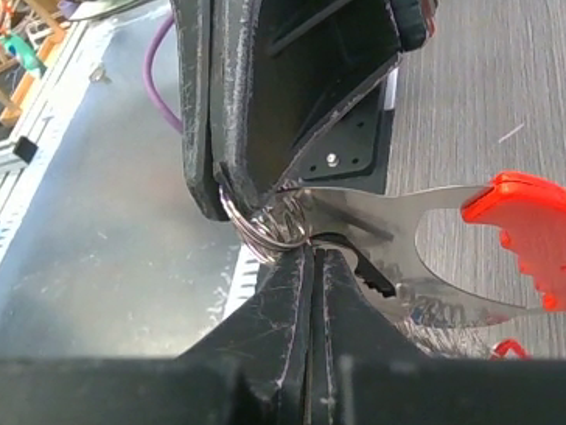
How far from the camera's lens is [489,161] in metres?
0.445

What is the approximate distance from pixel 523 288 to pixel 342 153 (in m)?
0.195

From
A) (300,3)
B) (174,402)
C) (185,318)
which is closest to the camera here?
(174,402)

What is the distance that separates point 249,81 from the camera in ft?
0.420

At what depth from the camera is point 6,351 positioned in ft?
1.992

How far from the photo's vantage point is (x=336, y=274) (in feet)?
0.396

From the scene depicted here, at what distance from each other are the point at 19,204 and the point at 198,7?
685mm

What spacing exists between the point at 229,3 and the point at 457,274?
12.50 inches

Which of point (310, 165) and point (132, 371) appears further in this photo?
point (310, 165)

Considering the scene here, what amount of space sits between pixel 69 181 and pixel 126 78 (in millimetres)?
163

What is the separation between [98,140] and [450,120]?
44.2 cm

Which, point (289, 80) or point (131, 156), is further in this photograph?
point (131, 156)

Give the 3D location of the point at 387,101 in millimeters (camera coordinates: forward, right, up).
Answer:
(534, 94, 98)

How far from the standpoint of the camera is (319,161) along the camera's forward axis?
52.2 cm

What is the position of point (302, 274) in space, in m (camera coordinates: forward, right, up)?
(0.121, 0.004, -0.012)

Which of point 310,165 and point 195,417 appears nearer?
point 195,417

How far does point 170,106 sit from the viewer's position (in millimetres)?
709

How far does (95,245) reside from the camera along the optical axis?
0.631 metres

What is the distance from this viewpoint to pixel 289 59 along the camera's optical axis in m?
0.145

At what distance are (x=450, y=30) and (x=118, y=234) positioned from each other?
37.6cm

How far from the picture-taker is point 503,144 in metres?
0.447

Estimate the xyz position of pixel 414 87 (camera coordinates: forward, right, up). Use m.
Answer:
(0.528, 0.116, 0.110)

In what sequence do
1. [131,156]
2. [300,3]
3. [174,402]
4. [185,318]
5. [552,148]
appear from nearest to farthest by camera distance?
[174,402]
[300,3]
[552,148]
[185,318]
[131,156]
